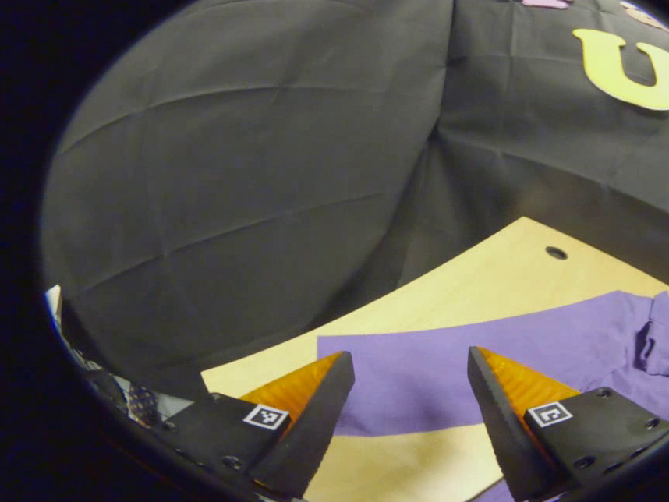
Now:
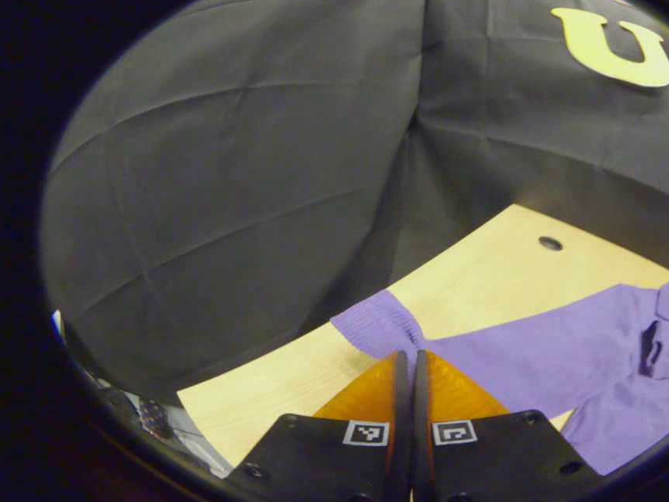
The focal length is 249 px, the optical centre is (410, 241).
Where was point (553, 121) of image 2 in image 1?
[565, 141]
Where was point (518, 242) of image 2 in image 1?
[527, 250]
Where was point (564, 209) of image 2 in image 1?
[570, 222]
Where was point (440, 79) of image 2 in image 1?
[463, 94]
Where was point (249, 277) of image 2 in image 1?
[267, 269]
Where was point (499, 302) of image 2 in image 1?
[510, 299]
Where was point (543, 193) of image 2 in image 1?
[551, 208]
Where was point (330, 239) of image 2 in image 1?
[348, 239]
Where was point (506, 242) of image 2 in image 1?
[516, 249]
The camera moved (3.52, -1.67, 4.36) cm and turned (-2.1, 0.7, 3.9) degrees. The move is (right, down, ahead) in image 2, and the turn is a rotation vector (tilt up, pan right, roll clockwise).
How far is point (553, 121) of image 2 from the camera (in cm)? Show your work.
Same point in image 1: (565, 141)
Lens distortion: too large to triangulate
Depth by eye ≈ 49.5 cm
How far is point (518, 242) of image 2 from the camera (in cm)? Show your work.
Same point in image 1: (527, 250)
Lens distortion: too large to triangulate
Depth by eye ≈ 46.3 cm
